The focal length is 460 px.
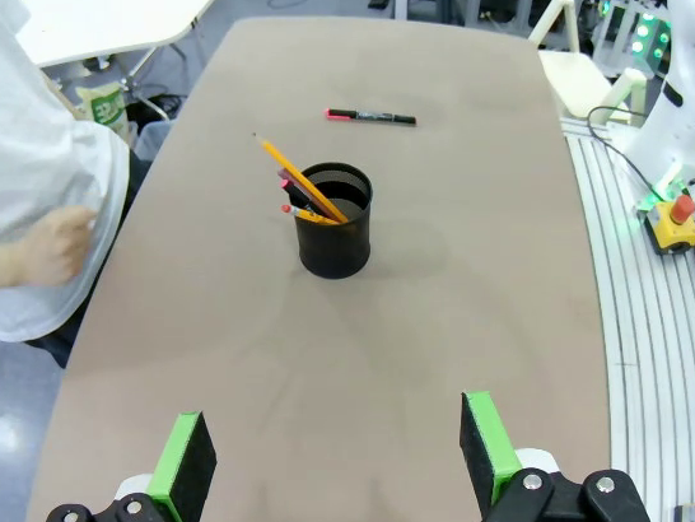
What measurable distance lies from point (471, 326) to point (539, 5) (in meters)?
2.605

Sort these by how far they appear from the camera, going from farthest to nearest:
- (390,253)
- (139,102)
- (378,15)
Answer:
(378,15) > (139,102) > (390,253)

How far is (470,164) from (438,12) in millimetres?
2390

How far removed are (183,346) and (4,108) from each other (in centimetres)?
38.5

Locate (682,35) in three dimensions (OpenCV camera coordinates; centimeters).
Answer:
(53.3, -36.4, 53.0)

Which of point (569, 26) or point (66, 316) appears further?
point (569, 26)

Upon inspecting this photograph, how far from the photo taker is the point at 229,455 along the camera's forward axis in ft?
1.348

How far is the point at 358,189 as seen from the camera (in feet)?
1.557

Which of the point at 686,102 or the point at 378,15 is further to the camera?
the point at 378,15

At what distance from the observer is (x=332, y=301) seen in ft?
1.645

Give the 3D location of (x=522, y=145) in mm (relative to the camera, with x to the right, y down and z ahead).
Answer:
(256, -170, 632)

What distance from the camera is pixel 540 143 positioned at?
635 millimetres

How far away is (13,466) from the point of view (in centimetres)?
121.8

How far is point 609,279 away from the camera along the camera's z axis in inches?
26.29

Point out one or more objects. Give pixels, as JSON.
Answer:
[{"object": "black mesh pen holder", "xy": [335, 232]}]

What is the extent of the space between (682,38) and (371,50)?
543 millimetres

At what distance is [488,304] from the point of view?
49.6 cm

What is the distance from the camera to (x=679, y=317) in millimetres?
626
